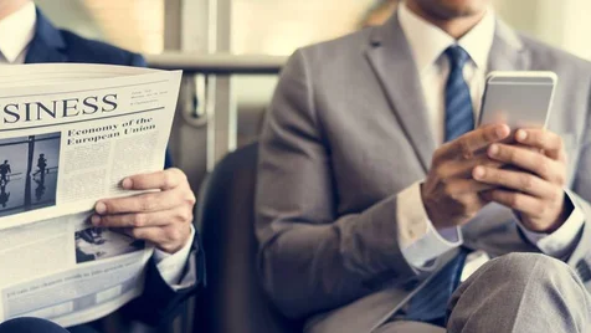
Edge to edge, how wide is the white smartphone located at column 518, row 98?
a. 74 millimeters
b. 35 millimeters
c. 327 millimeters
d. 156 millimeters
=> a
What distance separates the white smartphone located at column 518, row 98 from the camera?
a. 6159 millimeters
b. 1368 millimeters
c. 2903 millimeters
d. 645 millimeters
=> b
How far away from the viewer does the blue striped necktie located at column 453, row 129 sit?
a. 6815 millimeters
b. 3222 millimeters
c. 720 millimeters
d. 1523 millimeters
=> d
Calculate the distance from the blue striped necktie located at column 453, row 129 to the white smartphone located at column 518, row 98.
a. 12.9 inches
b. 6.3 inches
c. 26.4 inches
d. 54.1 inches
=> b
